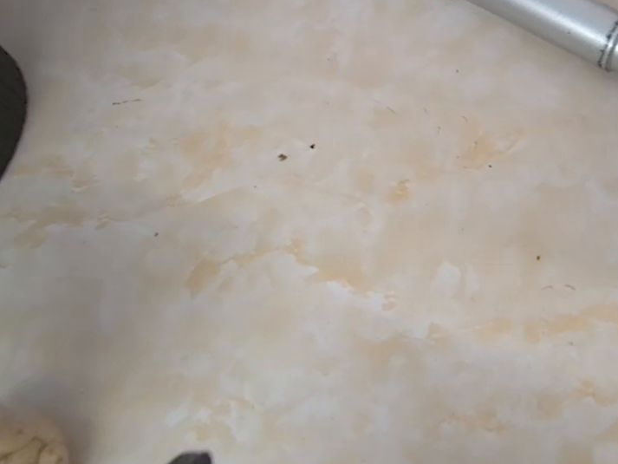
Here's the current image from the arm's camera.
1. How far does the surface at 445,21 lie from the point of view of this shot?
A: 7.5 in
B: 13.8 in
B
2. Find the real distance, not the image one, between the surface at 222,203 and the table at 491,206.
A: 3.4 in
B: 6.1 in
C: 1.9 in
B
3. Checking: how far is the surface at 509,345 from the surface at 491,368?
0.5 in.
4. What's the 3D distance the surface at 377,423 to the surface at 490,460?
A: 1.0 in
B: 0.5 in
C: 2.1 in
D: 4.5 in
C
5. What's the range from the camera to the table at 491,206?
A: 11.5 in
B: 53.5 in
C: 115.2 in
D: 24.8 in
A
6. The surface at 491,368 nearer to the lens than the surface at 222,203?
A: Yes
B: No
A
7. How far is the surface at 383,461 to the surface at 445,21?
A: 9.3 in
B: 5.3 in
A
